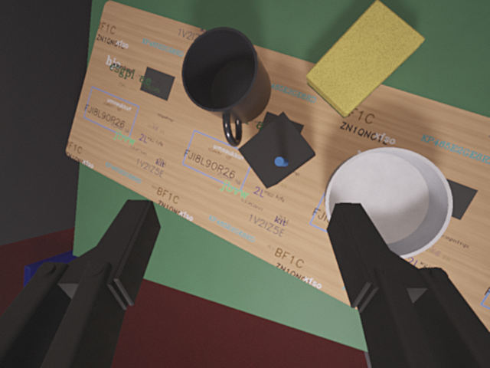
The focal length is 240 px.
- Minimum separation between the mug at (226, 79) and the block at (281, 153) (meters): 0.012 meters
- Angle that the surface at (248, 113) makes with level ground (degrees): 90°
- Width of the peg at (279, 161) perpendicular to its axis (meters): 0.008 meters
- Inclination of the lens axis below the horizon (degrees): 73°
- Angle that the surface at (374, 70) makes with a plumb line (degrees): 90°
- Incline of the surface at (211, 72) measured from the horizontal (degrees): 90°
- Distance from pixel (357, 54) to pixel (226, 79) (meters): 0.170 meters
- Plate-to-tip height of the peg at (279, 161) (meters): 0.040 meters
